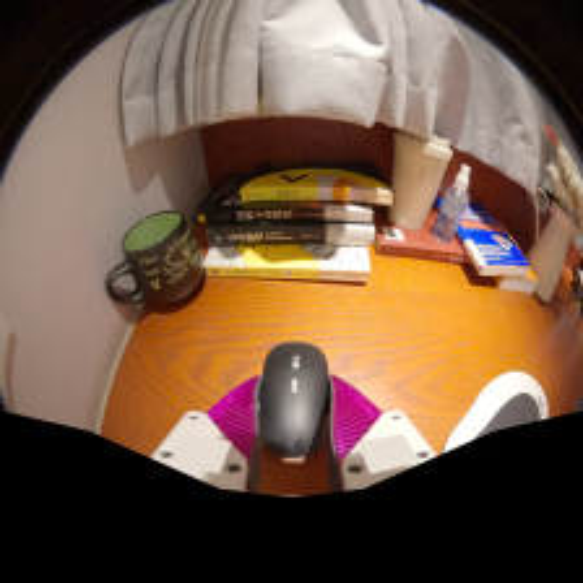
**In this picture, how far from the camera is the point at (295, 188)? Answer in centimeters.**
27.4cm

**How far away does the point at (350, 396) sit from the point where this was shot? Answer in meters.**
0.121m

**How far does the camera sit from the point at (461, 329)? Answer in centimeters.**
22.6cm

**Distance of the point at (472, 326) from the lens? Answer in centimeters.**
22.6cm

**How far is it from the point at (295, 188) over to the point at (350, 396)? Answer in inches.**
9.8in

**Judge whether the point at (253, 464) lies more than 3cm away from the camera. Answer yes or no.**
yes

